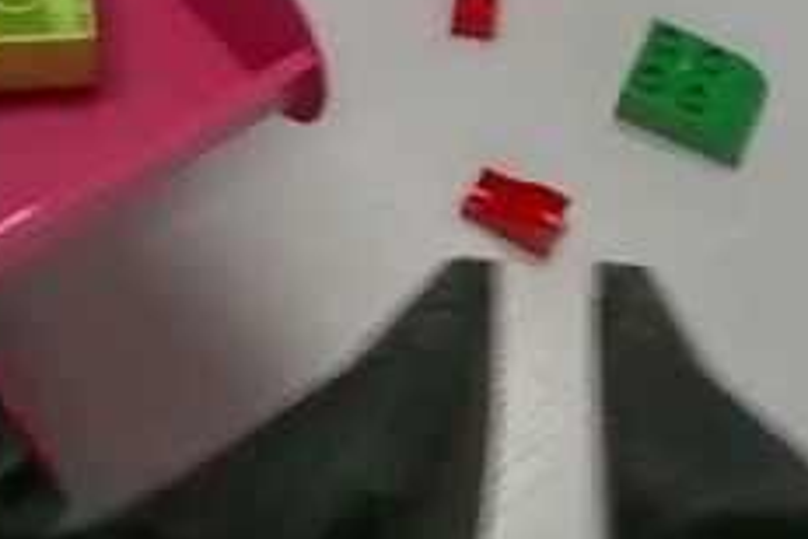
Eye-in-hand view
[request] Pulled directly away from the camera, would the lime brick at <15, 1> lead the way ahead of the small green brick at <694, 92>? Format: JSON
[reply] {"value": "no"}
[request] If the camera were focused on the lime brick at <15, 1>, would switching to the small green brick at <694, 92> mean focusing farther away? Format: JSON
[reply] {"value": "yes"}
[request] For a person facing the camera, which one is on their left, the small green brick at <694, 92> or the lime brick at <15, 1>? Format: JSON
[reply] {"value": "the small green brick"}
[request] If the camera image is displayed rotated a half-turn, which side, left or right, would the small green brick at <694, 92> be on relative to the lime brick at <15, 1>? Format: JSON
[reply] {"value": "left"}
